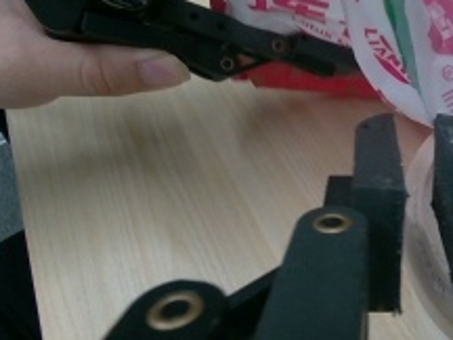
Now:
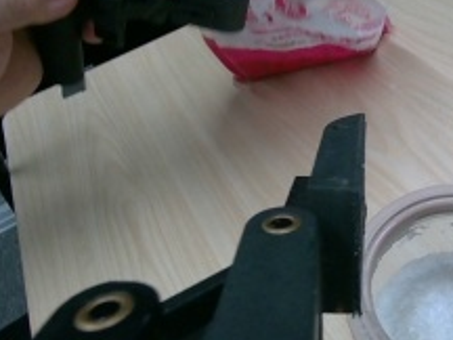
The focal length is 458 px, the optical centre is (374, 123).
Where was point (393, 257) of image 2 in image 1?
out of view
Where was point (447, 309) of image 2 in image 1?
out of view
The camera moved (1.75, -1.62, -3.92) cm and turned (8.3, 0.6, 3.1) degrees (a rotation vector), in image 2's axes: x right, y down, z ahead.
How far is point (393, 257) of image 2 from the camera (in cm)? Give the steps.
Same point in image 1: out of view, so can't triangulate
Estimated depth ≈ 17.6 cm
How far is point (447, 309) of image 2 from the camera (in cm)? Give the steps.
Same point in image 1: out of view, so can't triangulate
Estimated depth ≈ 16.4 cm
